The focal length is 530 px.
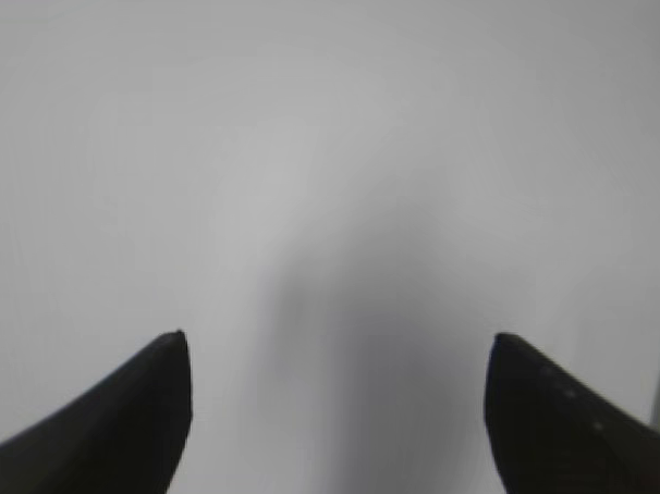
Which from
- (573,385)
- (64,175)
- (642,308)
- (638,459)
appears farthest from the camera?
(64,175)

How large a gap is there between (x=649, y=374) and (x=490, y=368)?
9.53 inches

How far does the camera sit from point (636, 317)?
12.10 inches

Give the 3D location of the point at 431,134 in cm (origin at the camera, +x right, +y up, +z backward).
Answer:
(6.1, 6.7, -31.8)

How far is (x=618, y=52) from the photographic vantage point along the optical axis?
311mm

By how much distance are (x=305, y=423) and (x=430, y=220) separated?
0.466ft

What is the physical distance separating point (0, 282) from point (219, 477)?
0.591 feet

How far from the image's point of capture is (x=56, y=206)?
333 millimetres

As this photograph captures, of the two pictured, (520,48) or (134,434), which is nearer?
(134,434)

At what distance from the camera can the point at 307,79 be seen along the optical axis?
0.32 metres

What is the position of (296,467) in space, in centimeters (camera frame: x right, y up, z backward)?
(-2.0, -13.0, -32.2)

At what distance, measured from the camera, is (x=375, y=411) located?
1.044 ft

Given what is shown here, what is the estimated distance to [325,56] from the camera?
323 mm

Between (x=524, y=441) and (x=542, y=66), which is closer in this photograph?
(x=524, y=441)

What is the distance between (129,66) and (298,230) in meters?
0.15

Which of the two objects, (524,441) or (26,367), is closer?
(524,441)

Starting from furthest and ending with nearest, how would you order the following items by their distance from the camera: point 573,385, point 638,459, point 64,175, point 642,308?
1. point 64,175
2. point 642,308
3. point 573,385
4. point 638,459

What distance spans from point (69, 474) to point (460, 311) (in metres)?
0.27

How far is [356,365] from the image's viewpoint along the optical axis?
0.32 meters

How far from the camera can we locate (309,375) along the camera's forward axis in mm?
321

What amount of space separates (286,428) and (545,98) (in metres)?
0.25

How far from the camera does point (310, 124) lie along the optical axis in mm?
323

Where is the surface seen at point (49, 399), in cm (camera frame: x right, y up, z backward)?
(-17.1, -9.3, -33.2)
